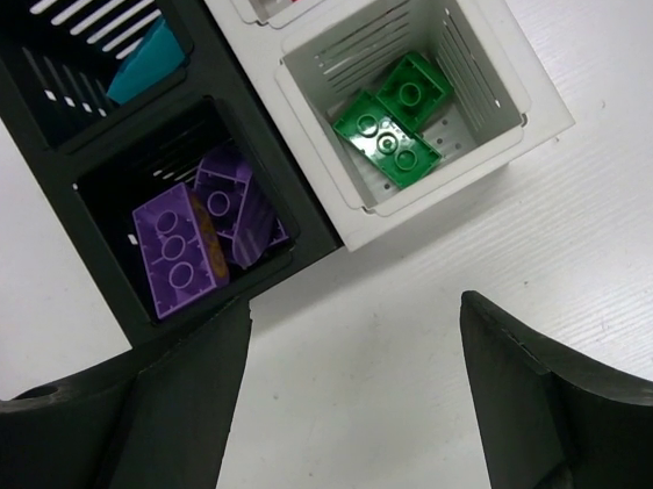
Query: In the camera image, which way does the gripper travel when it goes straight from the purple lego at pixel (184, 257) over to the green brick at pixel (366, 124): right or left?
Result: right
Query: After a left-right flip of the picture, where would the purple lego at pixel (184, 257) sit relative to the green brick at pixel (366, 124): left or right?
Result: right
